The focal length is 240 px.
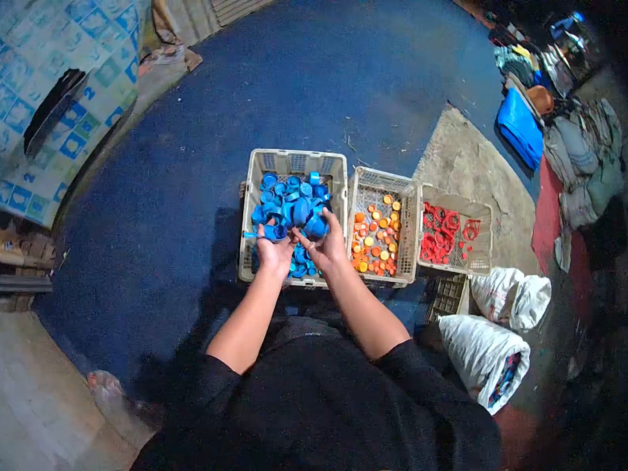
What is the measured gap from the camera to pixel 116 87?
2.853 feet

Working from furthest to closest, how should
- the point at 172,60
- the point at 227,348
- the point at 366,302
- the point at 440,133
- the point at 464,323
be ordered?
1. the point at 440,133
2. the point at 172,60
3. the point at 464,323
4. the point at 366,302
5. the point at 227,348

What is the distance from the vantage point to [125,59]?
0.774 metres

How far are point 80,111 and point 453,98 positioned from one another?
2832 mm

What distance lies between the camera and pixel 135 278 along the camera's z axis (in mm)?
1255

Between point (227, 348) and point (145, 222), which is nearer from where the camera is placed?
point (227, 348)

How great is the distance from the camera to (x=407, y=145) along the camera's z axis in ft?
5.214

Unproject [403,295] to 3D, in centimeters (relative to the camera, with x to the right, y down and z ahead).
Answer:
(60.3, 39.3, 149.1)

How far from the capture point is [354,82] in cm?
154.3

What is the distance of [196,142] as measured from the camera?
4.609 ft

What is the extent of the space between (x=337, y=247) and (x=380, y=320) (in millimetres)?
173

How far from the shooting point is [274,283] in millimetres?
493

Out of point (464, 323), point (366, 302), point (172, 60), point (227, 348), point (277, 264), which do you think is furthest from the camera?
point (172, 60)

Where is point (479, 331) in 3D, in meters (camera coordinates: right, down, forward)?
(0.824, 0.454, 0.904)

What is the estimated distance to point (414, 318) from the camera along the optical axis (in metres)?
1.428

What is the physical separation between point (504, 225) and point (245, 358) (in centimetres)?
214.9

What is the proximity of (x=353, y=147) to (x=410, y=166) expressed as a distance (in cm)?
45.3

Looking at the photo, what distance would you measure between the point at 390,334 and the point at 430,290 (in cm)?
120.3

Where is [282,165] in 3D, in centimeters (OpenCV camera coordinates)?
(-11.7, -27.1, 90.4)

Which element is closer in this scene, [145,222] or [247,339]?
[247,339]

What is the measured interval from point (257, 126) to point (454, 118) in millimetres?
1698

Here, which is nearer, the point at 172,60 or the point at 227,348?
the point at 227,348

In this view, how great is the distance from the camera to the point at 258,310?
450mm
